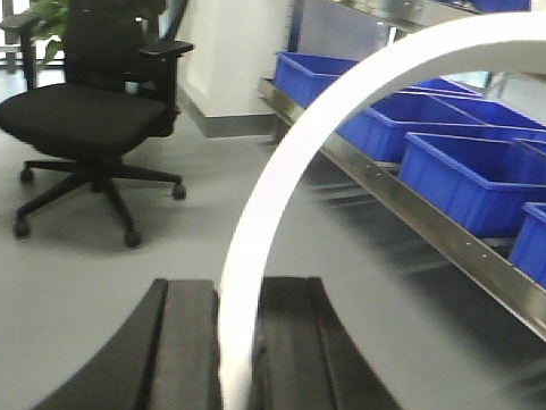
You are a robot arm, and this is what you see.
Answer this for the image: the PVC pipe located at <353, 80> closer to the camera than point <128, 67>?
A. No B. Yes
B
